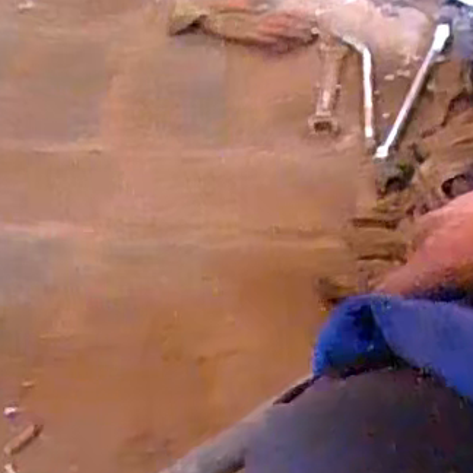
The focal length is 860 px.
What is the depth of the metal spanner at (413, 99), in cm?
120.7
